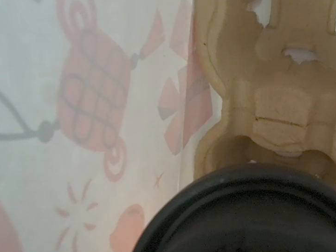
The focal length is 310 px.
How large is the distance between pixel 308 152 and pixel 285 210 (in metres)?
0.106

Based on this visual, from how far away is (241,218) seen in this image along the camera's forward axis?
0.076m

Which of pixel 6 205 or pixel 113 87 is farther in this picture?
pixel 113 87

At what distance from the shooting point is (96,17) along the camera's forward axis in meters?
0.107

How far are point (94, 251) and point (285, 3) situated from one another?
0.521 ft

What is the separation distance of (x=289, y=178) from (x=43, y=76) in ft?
0.227

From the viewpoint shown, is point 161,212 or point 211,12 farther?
point 211,12

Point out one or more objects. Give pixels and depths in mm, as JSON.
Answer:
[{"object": "takeout coffee", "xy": [258, 212], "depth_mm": 77}]

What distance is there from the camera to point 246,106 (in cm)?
17.5

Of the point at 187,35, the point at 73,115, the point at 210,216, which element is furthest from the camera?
the point at 187,35

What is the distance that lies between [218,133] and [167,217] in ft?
0.325

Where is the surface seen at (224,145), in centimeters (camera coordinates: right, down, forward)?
(3.4, 1.0, 18.2)

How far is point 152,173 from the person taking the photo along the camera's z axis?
15.0cm

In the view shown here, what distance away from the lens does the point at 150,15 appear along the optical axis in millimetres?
135

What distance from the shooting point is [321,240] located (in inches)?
2.63

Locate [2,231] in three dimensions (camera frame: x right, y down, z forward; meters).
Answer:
(-0.037, 0.023, 0.084)

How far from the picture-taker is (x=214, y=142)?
0.183 metres

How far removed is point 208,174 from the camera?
91 mm
